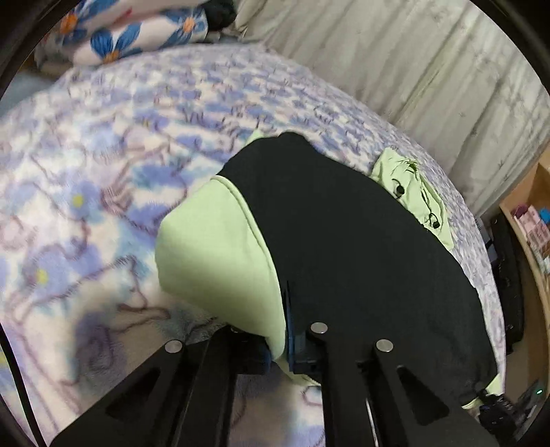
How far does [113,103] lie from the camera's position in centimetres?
20.0

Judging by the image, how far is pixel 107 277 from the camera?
105mm

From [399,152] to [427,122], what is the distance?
75.0 cm

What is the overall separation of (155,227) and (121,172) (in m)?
0.070

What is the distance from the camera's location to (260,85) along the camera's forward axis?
0.426 meters

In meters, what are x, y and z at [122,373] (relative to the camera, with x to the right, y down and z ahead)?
(-0.088, 0.081, 0.078)

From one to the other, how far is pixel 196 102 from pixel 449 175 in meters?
1.528

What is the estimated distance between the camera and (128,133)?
17.6cm

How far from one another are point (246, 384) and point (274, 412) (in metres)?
0.028

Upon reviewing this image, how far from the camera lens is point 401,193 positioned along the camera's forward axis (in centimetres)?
33.4

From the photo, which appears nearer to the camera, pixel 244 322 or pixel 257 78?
pixel 244 322

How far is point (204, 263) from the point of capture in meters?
0.071

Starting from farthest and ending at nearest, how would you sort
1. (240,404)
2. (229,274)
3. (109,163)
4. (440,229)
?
(440,229)
(109,163)
(240,404)
(229,274)

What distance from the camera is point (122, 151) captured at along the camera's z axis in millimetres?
160

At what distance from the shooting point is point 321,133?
37.8 centimetres

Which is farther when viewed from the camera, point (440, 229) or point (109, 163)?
point (440, 229)

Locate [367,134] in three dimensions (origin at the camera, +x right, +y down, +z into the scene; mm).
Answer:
(258, -269, 495)

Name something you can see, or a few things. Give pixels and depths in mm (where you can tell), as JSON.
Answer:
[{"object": "flowered blanket", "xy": [103, 172], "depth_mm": 140}, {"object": "green sleeve", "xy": [213, 258]}, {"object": "curtain", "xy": [413, 69]}]
